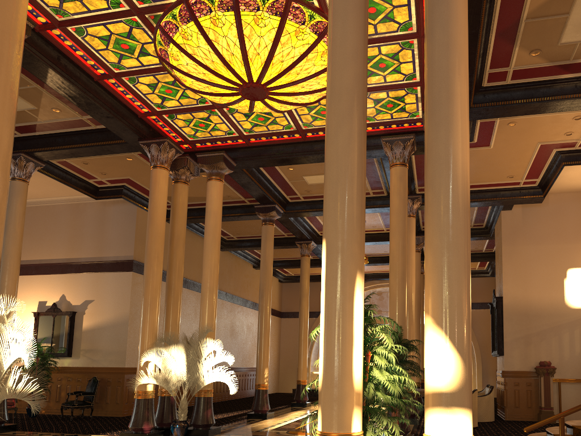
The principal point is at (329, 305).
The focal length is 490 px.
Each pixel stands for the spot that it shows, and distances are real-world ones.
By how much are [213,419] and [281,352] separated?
1674cm

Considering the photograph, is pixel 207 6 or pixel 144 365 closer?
pixel 207 6

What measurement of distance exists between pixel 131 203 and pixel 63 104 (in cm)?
483

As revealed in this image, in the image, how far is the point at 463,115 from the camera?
12.6ft

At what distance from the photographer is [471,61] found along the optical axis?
726cm

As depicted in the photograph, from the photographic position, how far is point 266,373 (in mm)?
13402

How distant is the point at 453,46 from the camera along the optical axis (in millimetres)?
3888

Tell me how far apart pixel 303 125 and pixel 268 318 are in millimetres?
5531

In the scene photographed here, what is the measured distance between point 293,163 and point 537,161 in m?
5.69

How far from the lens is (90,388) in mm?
12993

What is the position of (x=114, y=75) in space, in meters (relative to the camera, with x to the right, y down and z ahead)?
(-3.60, -3.81, 8.16)

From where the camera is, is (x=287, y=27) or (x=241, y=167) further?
(x=241, y=167)

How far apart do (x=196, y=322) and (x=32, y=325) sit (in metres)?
5.03

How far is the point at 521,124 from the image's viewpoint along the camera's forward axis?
975 centimetres

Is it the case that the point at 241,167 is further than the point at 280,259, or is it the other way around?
the point at 280,259

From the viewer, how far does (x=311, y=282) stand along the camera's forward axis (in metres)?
26.9

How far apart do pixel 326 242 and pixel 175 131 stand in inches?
296

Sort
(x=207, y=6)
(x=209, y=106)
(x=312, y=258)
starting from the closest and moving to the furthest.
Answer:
(x=207, y=6), (x=209, y=106), (x=312, y=258)

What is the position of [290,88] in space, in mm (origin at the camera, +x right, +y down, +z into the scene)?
(-652, -3352, 7622)

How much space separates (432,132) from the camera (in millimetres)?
3872

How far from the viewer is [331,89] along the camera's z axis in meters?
4.10

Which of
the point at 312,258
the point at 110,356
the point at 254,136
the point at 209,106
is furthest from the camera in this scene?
the point at 312,258

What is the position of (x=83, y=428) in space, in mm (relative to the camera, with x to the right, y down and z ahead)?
(-5426, 2714, 10947)
